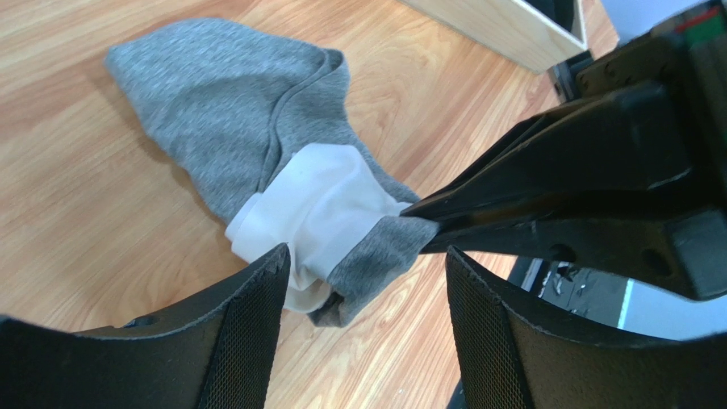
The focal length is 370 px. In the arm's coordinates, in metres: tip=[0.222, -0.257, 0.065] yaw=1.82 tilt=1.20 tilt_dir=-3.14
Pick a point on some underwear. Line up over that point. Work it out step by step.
Underwear: at (222, 111)
Spot straight below the gripper: (366, 255)
Offset right in the picture ≈ -0.054 m
Offset up in the picture ≈ 0.067 m
Picture right, in the arm's axes = (cos(yaw), sin(yaw)) = (cos(1.82), sin(1.82)) = (-0.247, 0.969)
Picture up, in the arm's axes = (-sin(yaw), cos(yaw)) = (-0.969, -0.247)
Move = offset right × picture right + offset up × picture up = -0.054 × (-0.247, 0.969) + 0.067 × (-0.969, -0.247) = (-0.052, -0.069) m
Goal = tip + move = (0.222, -0.257) + (-0.052, -0.069) = (0.170, -0.326) m
Length of the move = √((-0.052)² + (-0.069)²) = 0.086 m
Lined up to begin with (within 0.02 m)? 0.086 ≥ 0.02, so no
